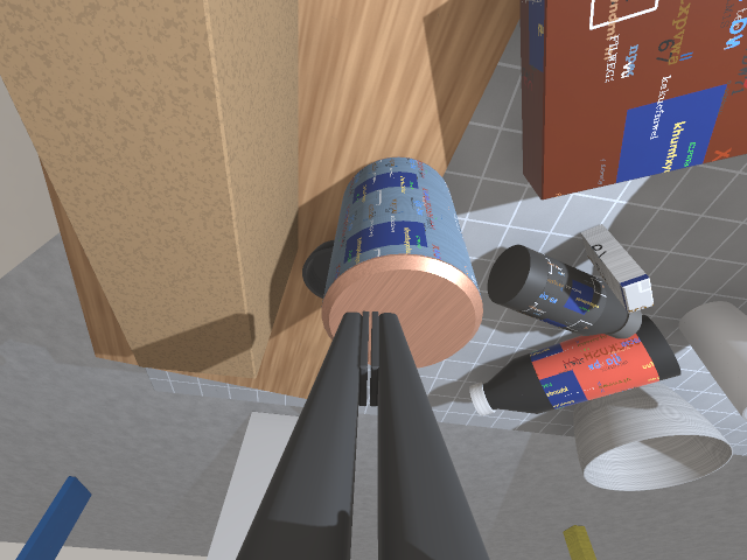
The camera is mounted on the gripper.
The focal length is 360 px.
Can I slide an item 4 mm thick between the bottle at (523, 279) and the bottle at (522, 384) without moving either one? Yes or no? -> Yes
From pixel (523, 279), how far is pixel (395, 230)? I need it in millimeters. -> 124 mm
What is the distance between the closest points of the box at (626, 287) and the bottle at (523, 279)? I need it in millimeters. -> 5 mm
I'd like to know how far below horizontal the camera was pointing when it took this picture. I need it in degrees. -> 50°
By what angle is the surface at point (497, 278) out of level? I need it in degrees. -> 90°
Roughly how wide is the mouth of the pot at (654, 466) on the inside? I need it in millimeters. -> 128 mm
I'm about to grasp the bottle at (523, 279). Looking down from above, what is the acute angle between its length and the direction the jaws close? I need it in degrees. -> 23°
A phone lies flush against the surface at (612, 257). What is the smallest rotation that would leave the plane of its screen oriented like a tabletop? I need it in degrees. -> 90°
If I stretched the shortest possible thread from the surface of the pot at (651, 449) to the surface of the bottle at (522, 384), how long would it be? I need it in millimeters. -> 53 mm
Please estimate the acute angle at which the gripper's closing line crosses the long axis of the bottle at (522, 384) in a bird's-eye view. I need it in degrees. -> 36°
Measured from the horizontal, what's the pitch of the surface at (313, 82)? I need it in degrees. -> 0°
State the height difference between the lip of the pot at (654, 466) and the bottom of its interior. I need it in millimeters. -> 60 mm
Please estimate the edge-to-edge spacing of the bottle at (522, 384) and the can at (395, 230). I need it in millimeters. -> 153 mm
